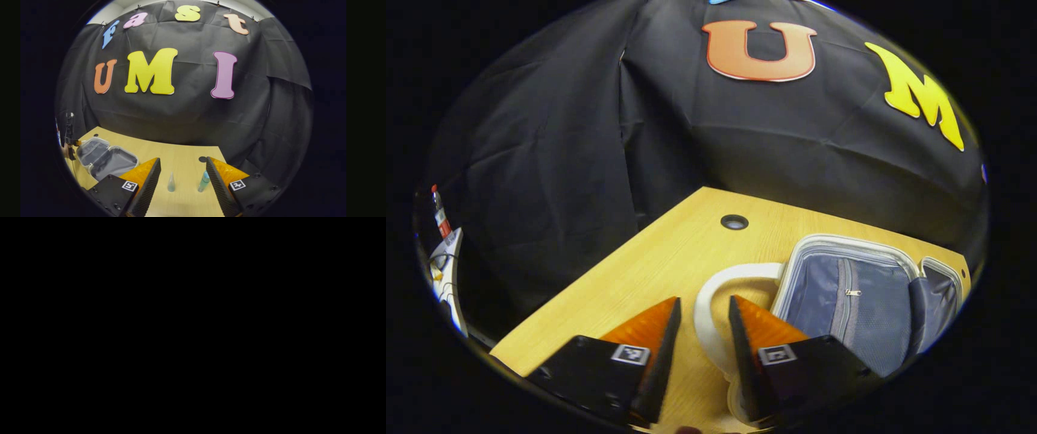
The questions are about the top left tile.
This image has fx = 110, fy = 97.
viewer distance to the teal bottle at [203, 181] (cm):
29.2
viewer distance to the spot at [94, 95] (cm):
65.5
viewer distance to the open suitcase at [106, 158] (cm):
38.7
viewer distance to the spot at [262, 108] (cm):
70.9
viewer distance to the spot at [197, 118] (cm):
67.4
